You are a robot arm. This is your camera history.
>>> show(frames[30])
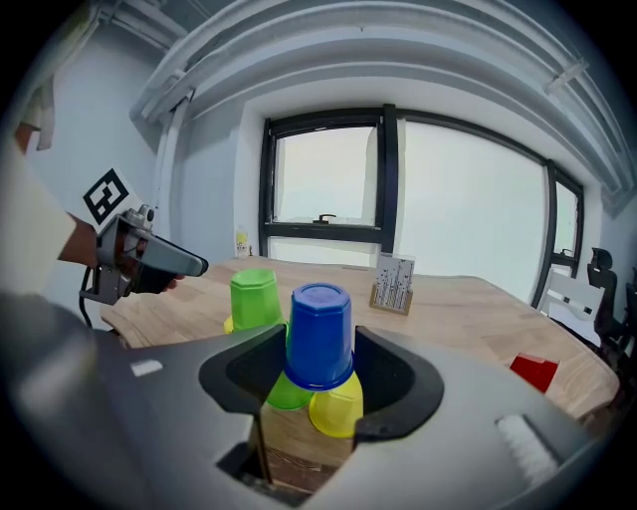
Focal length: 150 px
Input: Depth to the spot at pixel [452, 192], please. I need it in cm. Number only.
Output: 76.8
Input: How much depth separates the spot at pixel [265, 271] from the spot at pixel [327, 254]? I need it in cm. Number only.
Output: 90.6
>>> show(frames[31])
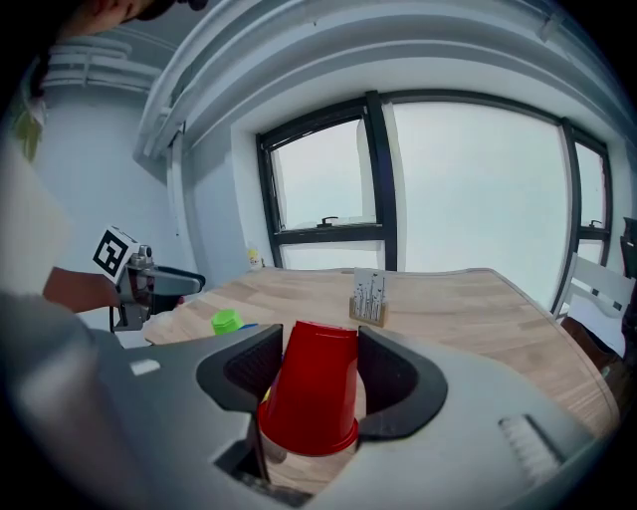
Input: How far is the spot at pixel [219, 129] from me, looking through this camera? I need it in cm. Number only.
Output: 83.4
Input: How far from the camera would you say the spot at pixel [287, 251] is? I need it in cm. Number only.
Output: 125.1
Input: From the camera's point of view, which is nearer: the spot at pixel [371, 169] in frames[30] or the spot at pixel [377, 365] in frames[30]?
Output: spot at pixel [377, 365] in frames[30]
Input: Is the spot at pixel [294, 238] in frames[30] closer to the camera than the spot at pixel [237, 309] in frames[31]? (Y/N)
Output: N
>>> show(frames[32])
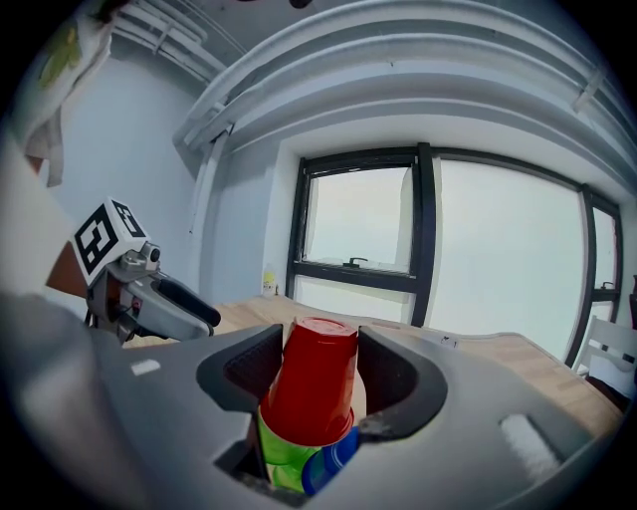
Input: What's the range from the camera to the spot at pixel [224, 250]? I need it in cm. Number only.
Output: 110.6
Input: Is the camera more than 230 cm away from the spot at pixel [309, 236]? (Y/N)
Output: N
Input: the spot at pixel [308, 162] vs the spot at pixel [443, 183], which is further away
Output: spot at pixel [308, 162]
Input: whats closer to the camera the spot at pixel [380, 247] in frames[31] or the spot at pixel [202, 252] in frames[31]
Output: spot at pixel [380, 247] in frames[31]
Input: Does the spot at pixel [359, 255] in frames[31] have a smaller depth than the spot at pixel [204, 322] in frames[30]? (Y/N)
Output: N
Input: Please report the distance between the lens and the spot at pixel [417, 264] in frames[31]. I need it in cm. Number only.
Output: 88.1
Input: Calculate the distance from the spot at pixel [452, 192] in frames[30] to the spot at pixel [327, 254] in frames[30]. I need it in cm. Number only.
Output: 96.8
